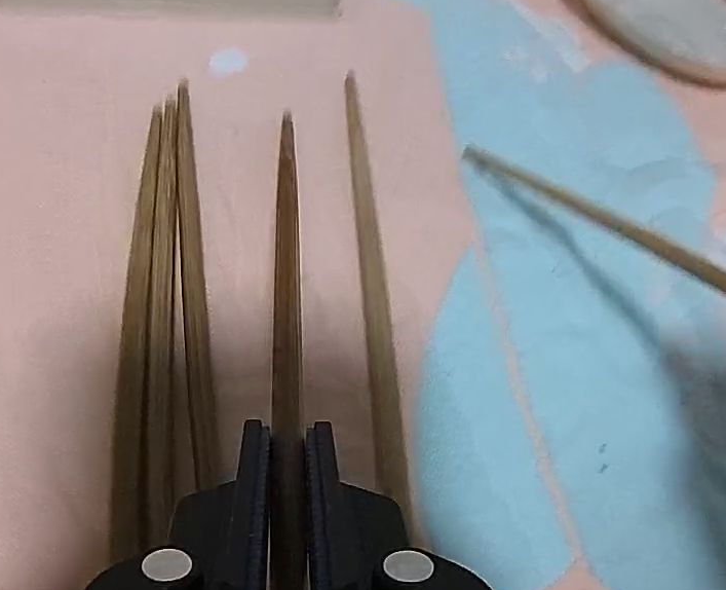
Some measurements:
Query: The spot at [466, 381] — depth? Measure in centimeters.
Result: I'd say 19.4 cm.
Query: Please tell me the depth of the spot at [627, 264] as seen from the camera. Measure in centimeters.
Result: It's about 25.0 cm away.
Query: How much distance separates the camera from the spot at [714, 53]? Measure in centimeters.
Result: I'd estimate 44.3 cm.
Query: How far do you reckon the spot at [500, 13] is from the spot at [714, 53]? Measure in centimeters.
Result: Roughly 21.1 cm.
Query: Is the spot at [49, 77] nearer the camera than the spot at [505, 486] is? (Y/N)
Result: N
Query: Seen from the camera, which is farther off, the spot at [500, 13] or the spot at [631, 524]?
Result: I think the spot at [500, 13].
